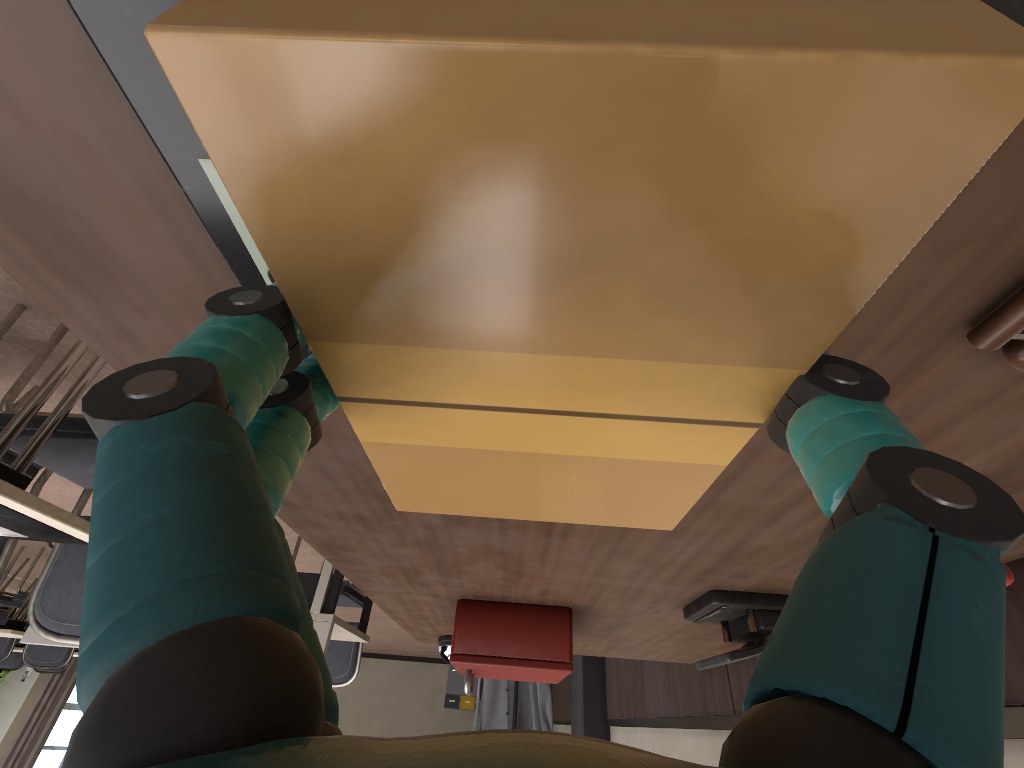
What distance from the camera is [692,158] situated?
0.064m

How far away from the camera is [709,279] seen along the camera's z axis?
0.081 metres

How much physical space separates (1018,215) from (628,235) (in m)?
0.165

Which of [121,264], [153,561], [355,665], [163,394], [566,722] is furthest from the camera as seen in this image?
[566,722]

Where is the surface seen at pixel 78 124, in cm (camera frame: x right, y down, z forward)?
(-13.7, -8.2, 14.7)

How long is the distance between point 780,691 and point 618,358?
6.2 cm

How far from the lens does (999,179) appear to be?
0.141 m

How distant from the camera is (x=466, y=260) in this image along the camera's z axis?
81mm

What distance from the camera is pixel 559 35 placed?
0.055 metres

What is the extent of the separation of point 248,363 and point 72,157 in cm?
14.1

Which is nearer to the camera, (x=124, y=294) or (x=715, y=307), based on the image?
(x=715, y=307)

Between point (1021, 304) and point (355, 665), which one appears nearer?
point (1021, 304)

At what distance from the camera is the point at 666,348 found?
96 millimetres

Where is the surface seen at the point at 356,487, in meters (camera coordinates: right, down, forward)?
(-0.124, 0.082, 0.371)

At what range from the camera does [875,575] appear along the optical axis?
0.192 feet

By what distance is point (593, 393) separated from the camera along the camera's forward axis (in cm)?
11.1

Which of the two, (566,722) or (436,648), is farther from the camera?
(436,648)

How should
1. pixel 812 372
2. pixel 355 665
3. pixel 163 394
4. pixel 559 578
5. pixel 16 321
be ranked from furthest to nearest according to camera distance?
pixel 355 665, pixel 16 321, pixel 559 578, pixel 812 372, pixel 163 394

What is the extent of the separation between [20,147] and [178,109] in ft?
0.267

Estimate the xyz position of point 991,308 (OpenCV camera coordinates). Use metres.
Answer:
(0.187, -0.029, 0.181)

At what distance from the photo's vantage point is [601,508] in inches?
6.61

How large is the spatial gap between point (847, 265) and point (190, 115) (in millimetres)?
102

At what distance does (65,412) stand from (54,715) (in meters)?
11.435
